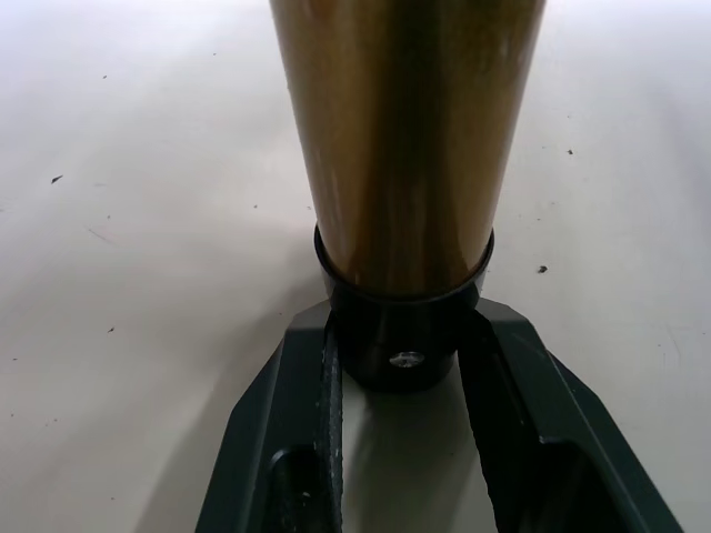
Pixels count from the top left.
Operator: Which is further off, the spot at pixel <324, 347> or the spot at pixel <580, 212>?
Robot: The spot at pixel <580, 212>
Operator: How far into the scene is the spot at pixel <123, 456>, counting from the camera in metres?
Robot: 0.085 m
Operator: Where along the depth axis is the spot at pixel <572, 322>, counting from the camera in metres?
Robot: 0.104 m
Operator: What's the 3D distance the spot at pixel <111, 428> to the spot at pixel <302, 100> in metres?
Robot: 0.078 m
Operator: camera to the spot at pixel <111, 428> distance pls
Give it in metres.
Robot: 0.089 m
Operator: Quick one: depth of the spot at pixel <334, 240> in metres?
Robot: 0.067 m
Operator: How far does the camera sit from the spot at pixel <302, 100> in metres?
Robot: 0.054 m
